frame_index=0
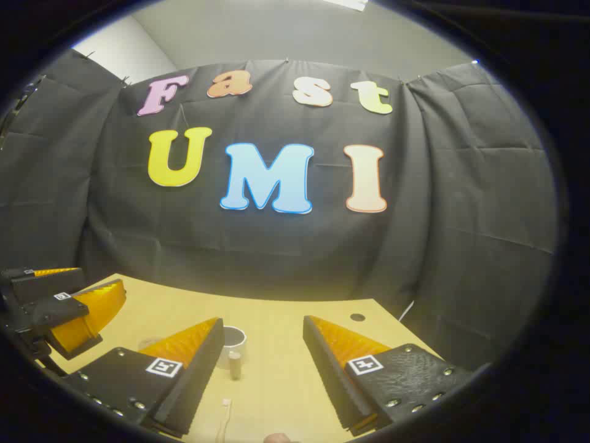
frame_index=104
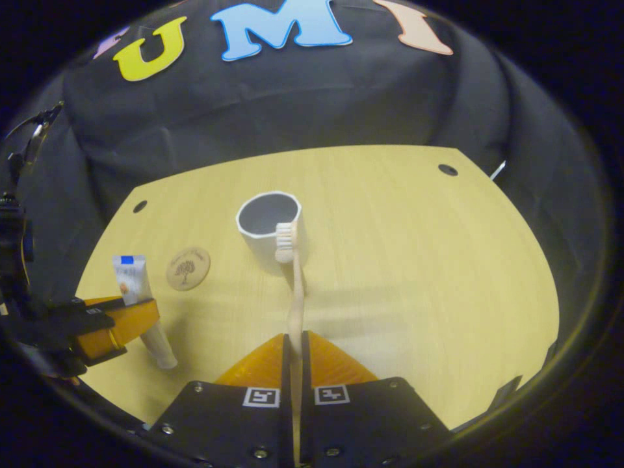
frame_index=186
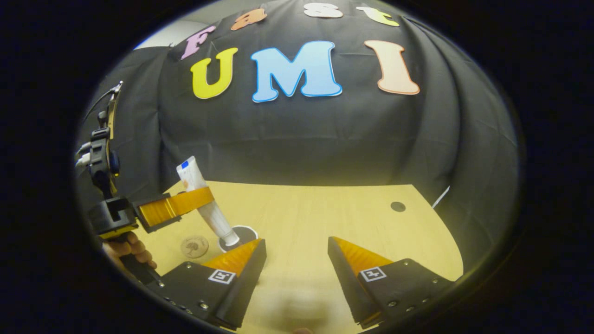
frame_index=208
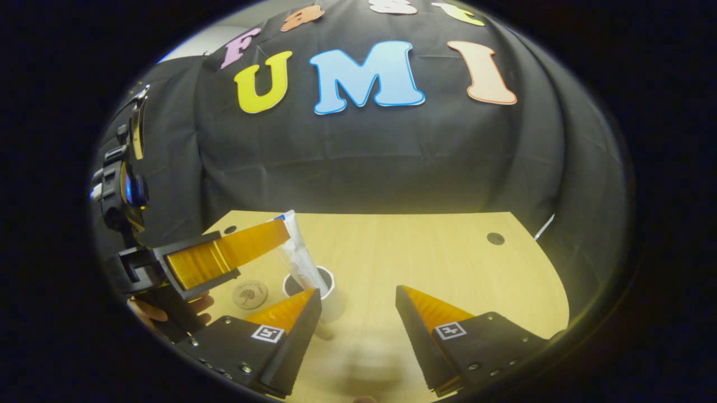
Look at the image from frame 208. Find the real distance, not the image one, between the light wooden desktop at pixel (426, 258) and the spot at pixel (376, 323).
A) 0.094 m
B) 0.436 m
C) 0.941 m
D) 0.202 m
D
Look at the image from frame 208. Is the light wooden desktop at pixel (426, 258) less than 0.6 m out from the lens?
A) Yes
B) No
A
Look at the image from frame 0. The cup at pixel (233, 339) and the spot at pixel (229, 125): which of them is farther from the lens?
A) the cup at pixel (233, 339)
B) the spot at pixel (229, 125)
B
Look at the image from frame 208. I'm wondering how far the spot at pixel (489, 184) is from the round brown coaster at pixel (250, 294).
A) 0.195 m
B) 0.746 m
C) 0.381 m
B
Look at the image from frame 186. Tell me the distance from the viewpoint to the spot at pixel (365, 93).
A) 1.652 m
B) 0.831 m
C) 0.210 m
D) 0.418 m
D
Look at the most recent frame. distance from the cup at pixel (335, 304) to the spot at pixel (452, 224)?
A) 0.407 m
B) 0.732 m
A
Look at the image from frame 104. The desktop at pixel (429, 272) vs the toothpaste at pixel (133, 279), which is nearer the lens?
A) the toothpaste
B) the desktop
A
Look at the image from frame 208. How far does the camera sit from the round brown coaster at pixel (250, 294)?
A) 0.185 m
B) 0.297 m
B
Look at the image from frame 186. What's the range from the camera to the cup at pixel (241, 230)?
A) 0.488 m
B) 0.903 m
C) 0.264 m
C
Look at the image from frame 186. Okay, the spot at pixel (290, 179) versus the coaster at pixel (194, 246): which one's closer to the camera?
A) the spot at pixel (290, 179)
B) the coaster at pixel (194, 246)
B
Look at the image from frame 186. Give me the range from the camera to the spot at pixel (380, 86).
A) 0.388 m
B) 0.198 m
A
